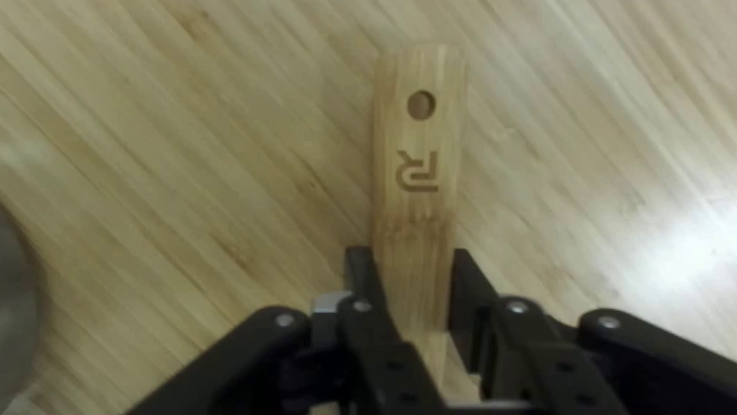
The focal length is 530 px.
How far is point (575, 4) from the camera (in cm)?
15.7
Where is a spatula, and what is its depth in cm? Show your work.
Position in the image: (419, 205)
Opposite edges: (372, 212), (455, 214)
Span in the image = √((455 − 372)² + (214 − 212)²) = 83 px
True span ≈ 2.3 cm
Depth = focal length × true span / span in the image = 530 × 2.3 / 83 = 14.7 cm
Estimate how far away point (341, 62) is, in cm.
16.1
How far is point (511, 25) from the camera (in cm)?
15.9
